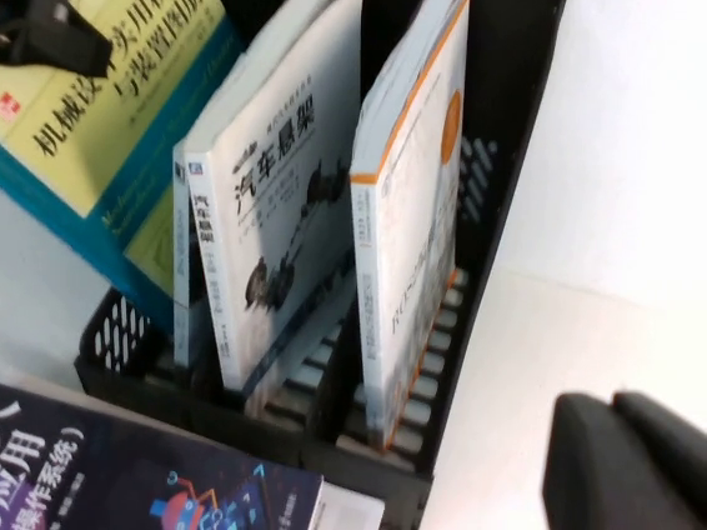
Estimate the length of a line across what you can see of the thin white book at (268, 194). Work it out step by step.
True size ≈ 25.7 cm
Edges: (259, 387), (277, 13)
Size in pixels = √((277 − 259)² + (387 − 13)²) = 374 px
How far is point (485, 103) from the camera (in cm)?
54.3
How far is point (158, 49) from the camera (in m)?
0.46
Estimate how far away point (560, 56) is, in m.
0.51
